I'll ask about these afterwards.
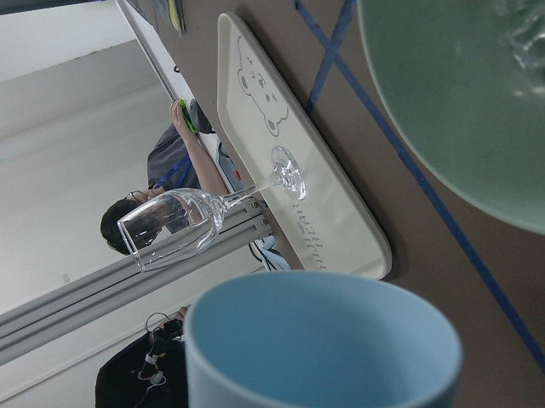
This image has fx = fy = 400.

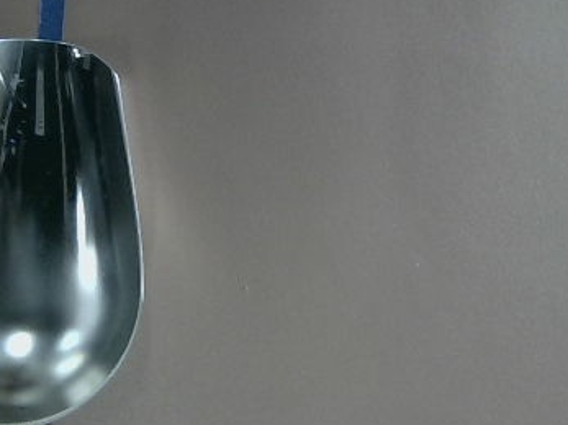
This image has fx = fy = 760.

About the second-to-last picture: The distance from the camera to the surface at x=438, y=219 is 272 mm.
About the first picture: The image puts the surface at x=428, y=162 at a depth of 170 mm.
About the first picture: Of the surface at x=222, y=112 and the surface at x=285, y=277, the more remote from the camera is the surface at x=222, y=112.
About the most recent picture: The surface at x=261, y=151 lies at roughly 320 mm from the camera.
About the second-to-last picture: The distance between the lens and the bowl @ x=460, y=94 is 174 mm.
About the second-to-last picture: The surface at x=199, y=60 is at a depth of 676 mm.
